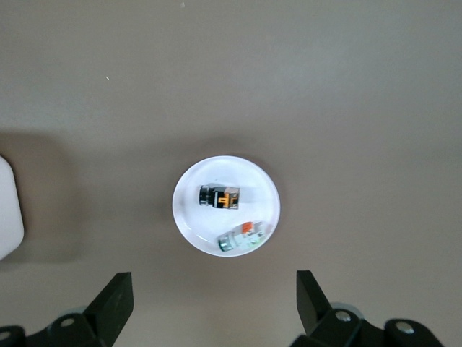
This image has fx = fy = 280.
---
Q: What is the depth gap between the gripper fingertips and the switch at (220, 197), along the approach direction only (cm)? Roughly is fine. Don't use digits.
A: twenty-nine centimetres
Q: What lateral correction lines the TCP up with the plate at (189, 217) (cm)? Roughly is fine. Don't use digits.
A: six centimetres left
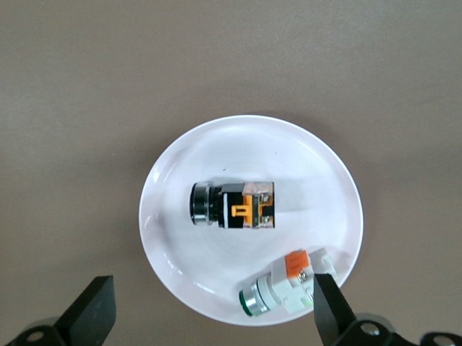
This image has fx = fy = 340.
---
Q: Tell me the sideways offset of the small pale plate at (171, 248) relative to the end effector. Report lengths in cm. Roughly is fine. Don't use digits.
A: five centimetres left
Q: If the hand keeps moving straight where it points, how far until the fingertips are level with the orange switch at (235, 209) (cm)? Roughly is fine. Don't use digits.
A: ten centimetres
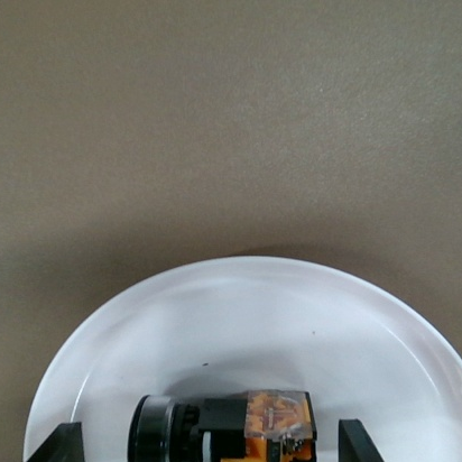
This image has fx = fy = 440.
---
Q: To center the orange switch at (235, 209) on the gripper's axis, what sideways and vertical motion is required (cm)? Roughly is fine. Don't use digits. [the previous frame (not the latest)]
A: one centimetre right, one centimetre up
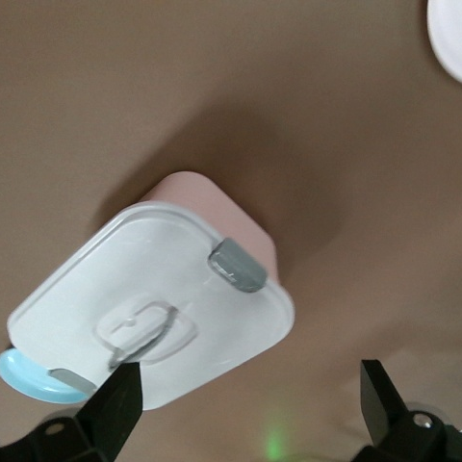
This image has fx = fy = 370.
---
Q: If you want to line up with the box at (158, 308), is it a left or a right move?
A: left
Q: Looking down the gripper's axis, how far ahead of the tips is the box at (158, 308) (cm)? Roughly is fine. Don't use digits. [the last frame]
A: twenty-five centimetres
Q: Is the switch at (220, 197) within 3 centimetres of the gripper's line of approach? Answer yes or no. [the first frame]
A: yes
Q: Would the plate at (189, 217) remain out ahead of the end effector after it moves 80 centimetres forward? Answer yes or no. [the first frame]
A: no
